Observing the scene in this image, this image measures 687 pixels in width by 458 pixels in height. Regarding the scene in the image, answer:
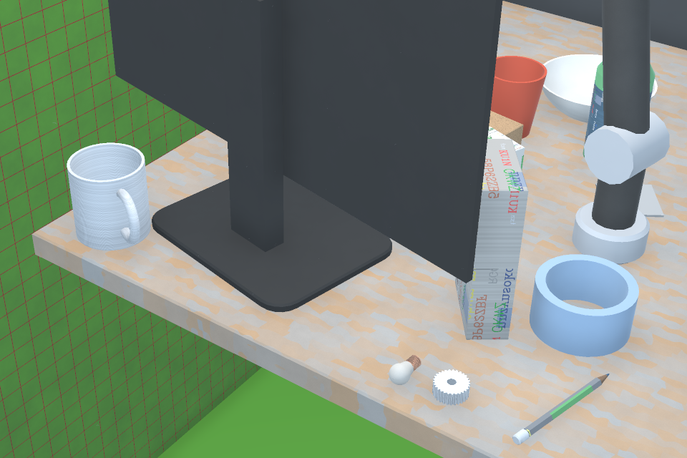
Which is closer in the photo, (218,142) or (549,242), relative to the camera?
(549,242)

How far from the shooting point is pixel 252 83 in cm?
102.9

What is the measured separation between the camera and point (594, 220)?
114.0 cm

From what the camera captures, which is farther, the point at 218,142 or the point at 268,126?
the point at 218,142

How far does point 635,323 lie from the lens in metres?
1.058

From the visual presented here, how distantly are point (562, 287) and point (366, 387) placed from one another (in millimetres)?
231

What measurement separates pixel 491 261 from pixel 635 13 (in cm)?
26.8

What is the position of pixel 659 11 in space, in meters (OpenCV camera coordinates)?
(0.447, -0.308, 1.570)

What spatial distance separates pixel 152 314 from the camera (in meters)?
1.952

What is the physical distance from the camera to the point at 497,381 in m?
0.986

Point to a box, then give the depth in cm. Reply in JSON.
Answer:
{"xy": [495, 246], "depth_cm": 97.3}

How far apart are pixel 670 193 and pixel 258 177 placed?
0.485 metres

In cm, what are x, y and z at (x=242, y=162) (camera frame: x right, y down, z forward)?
(-9.9, -6.6, 109.2)

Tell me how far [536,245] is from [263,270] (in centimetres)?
29.0

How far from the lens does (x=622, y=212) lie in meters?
1.117

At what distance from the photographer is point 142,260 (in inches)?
44.34

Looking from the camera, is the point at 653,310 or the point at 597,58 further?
the point at 597,58

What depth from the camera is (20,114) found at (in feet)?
5.026
